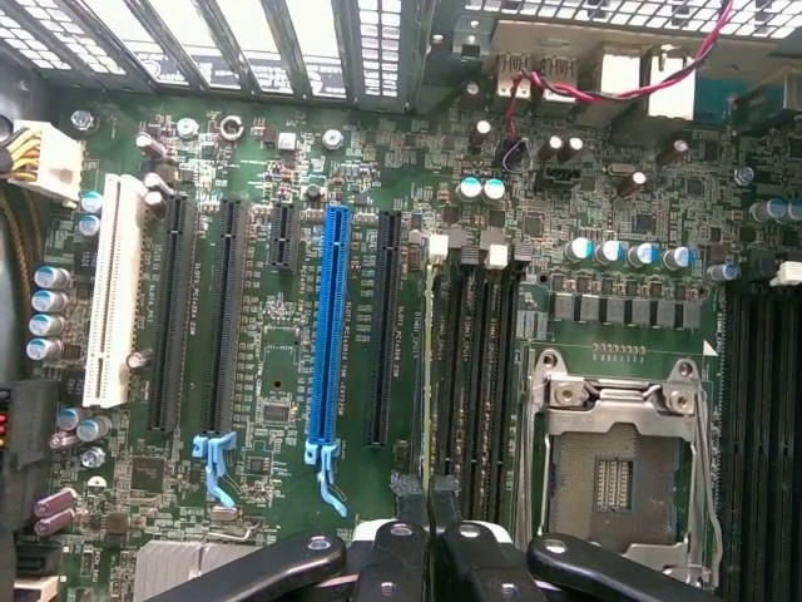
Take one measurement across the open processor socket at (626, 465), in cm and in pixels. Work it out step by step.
Actual size ≈ 7.6 cm
Endpoints: (521, 458), (710, 472)
Apparent size = sqrt((710 - 521)^2 + (472 - 458)^2) = 190 px
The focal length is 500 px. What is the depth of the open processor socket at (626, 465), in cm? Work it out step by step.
Depth = focal length * actual size / apparent size = 500 * 7.6 / 190 = 20.0 cm
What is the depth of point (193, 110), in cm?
19.8
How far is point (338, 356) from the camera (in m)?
0.191
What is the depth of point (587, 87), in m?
0.187
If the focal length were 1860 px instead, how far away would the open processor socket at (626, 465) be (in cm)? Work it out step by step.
Depth = focal length * actual size / apparent size = 1860 * 7.6 / 190 = 74.4 cm
